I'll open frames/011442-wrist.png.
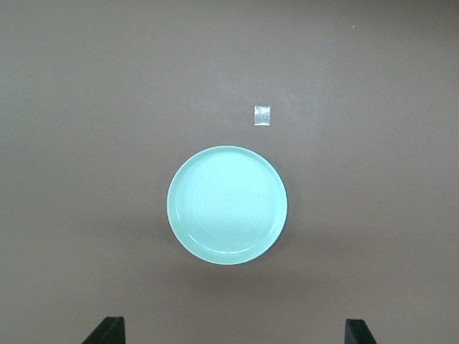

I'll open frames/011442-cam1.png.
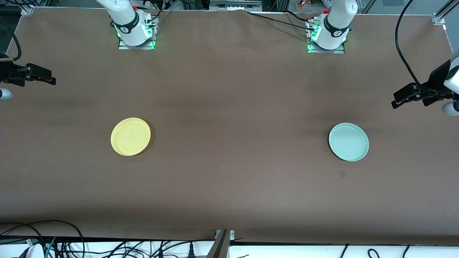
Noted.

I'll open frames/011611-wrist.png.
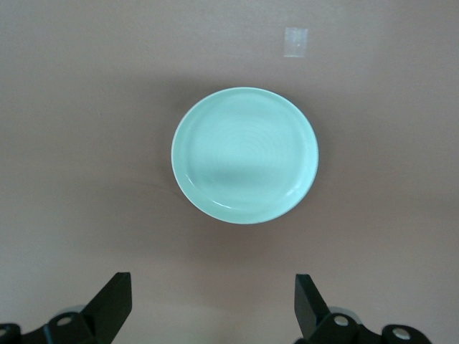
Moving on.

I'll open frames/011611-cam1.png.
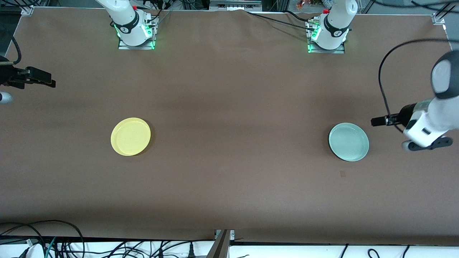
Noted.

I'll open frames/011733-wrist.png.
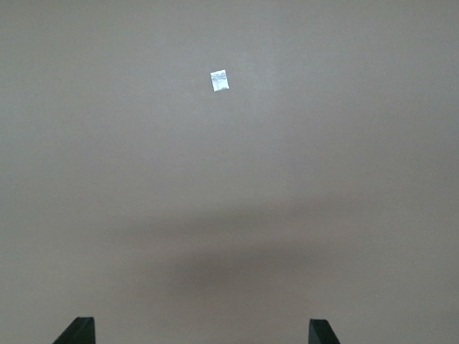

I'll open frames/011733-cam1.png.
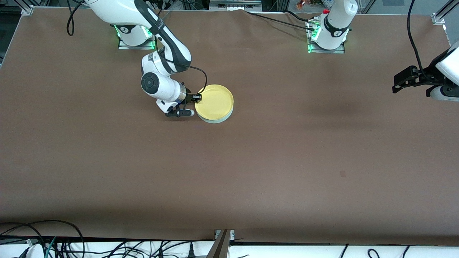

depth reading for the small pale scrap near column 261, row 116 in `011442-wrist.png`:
0.581 m.
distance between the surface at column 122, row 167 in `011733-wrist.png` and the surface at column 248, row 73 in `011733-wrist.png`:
0.253 m.
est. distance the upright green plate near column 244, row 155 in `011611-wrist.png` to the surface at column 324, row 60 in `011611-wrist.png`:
0.145 m.
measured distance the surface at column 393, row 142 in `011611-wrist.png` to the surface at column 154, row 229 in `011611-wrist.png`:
0.352 m.
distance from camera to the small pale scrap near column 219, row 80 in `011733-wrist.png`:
0.579 m.
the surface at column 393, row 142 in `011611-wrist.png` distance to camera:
0.350 m.
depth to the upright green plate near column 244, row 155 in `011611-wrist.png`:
0.364 m.
